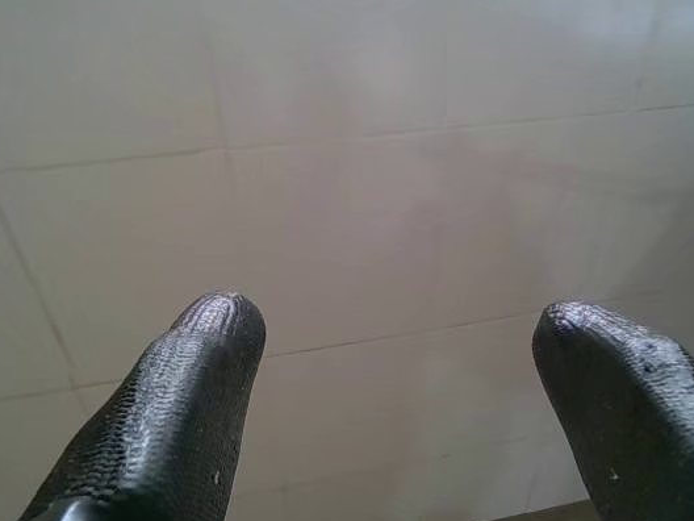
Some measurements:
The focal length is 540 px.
* **est. distance pixel x=304, y=95 to pixel x=398, y=12 (cm):** 10
* **range pixel x=174, y=178 to pixel x=78, y=320 (cm):** 18
* **pixel x=509, y=76 depth estimate (cm):** 46
* **which farther pixel x=398, y=12 or pixel x=78, y=320:** pixel x=78, y=320
* **pixel x=304, y=95 depth from viewpoint (cm):** 43
* **distance camera to pixel x=400, y=217 (cm):** 51
* **estimated depth of pixel x=115, y=182 (cm):** 45
* **pixel x=174, y=178 depth from viewpoint (cm):** 45
